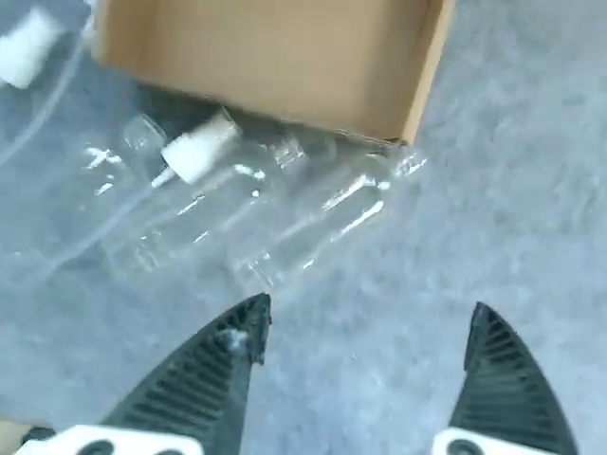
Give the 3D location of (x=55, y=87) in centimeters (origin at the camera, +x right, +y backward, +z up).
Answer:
(-14.4, -23.8, 7.8)

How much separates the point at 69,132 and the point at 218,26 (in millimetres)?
102

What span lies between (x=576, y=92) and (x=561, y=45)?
0.03 metres

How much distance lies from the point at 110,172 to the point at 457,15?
0.673 feet

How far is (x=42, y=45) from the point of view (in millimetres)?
225

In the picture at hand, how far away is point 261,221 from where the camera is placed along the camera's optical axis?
0.788 feet

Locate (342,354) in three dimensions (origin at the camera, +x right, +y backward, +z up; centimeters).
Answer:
(1.6, -24.7, -7.3)

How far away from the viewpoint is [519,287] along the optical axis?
0.24m

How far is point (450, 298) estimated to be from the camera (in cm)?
23.9

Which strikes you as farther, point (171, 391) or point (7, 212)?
point (7, 212)

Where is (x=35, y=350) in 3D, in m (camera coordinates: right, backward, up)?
(-0.168, -0.258, -0.074)

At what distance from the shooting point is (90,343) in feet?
0.84

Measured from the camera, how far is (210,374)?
0.300 feet

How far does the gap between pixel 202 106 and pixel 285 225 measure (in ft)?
0.26

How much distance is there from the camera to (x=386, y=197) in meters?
0.23

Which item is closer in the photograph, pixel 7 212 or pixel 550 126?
pixel 550 126

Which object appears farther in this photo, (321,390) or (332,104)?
(321,390)

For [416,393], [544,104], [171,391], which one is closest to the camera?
[171,391]

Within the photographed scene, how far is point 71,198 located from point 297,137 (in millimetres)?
133

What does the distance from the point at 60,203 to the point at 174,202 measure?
0.217 feet

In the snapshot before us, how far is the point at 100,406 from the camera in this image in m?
0.26

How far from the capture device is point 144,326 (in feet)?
0.83

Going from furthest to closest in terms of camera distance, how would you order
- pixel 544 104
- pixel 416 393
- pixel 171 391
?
pixel 416 393 → pixel 544 104 → pixel 171 391
